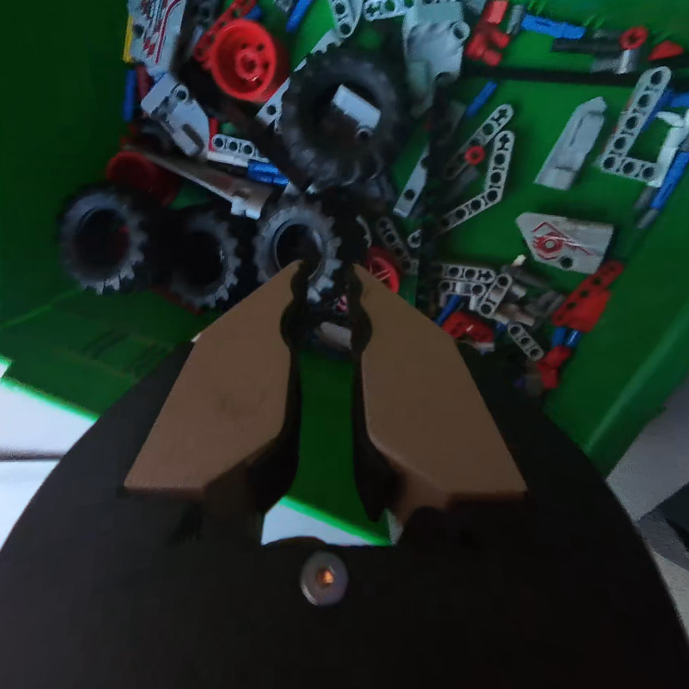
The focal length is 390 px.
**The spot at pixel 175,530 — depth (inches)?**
2.4 in.

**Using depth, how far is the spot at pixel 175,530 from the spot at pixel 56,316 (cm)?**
18.4 cm.

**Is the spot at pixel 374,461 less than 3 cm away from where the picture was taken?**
No.

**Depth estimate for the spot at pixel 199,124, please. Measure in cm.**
19.0 cm.

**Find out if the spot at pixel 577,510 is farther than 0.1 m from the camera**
No.

